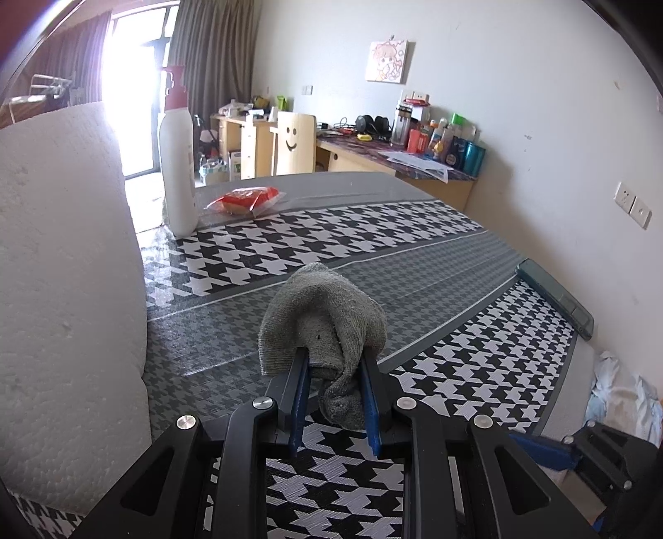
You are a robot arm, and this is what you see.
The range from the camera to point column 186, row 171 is 8.3 inches.
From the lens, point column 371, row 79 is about 45.1 inches away.
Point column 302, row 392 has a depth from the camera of 3.5 inches.
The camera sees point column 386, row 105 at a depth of 45.5 inches.
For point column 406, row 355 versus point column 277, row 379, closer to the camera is point column 277, row 379.
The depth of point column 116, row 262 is 4.1 inches.
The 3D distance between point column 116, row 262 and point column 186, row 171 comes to 6.0 inches.
